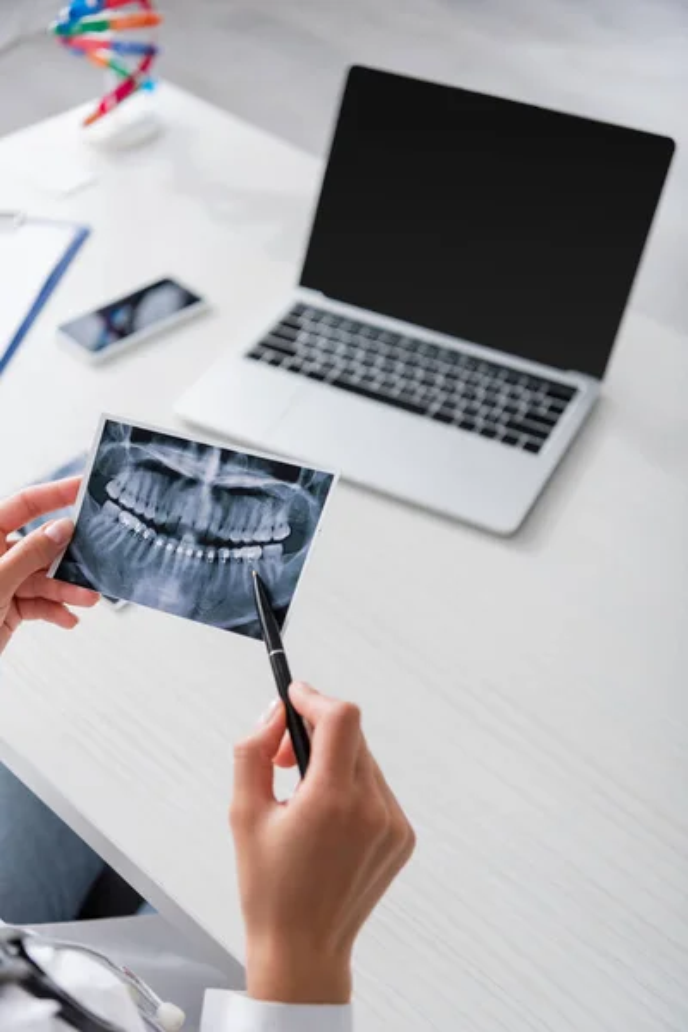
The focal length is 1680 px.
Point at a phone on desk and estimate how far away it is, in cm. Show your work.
Pixel: (131, 319)
Opposite edges: (66, 344), (198, 294)
Span in pixels = sqrt((198 - 66)**2 + (344 - 294)**2) = 141 px
True span ~ 12.1 cm
Distance from the camera = focal length * true span / span in pixels = 1680 * 12.1 / 141 = 144.2 cm
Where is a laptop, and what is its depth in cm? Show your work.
Pixel: (449, 298)
Opposite edges: (329, 466), (577, 119)
Span in pixels = sqrt((577 - 329)**2 + (466 - 119)**2) = 427 px
True span ~ 34.5 cm
Distance from the camera = focal length * true span / span in pixels = 1680 * 34.5 / 427 = 135.7 cm
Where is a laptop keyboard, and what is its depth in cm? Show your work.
Pixel: (417, 377)
Opposite edges: (269, 332), (558, 418)
Span in pixels = sqrt((558 - 269)**2 + (418 - 332)**2) = 302 px
True span ~ 24.6 cm
Distance from the camera = focal length * true span / span in pixels = 1680 * 24.6 / 302 = 136.8 cm
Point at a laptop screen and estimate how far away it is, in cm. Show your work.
Pixel: (484, 219)
Opposite edges: (325, 178), (638, 257)
Span in pixels = sqrt((638 - 325)**2 + (257 - 178)**2) = 323 px
True span ~ 26.2 cm
Distance from the camera = focal length * true span / span in pixels = 1680 * 26.2 / 323 = 136.3 cm
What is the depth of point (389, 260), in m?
1.399
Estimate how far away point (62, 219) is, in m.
1.538
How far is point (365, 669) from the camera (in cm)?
118.6
